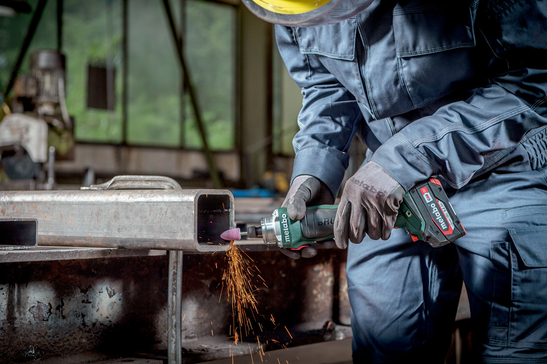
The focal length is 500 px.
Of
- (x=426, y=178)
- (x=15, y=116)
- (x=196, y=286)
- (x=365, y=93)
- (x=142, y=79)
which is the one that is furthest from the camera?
(x=142, y=79)

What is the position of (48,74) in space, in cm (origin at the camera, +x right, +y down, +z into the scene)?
(-153, -73, 342)

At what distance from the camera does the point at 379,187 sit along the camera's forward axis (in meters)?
1.12

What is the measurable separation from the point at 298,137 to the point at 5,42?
8028mm

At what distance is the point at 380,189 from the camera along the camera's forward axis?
1118 millimetres

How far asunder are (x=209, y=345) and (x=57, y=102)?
2387 millimetres

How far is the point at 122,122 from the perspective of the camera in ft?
28.8

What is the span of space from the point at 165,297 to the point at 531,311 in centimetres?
100

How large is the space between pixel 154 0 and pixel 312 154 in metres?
8.89

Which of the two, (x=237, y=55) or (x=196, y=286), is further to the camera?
(x=237, y=55)

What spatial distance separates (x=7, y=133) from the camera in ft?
10.5

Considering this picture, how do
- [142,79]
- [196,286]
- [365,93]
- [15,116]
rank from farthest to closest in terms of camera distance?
1. [142,79]
2. [15,116]
3. [196,286]
4. [365,93]

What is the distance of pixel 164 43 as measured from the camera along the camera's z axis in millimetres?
9470

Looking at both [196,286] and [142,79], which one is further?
[142,79]

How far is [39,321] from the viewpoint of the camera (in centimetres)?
132

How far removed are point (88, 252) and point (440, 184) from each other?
84cm

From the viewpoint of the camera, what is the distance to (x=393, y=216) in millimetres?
1152

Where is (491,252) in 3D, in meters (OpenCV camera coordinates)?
(0.51, 0.16, 1.18)

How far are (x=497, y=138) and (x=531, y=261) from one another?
11.1 inches

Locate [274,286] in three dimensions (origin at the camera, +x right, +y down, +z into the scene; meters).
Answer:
(0.00, 0.36, 1.73)

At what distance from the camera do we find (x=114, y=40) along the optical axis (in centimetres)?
889

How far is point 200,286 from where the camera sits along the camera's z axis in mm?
1599

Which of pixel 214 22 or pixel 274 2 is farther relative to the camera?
pixel 214 22
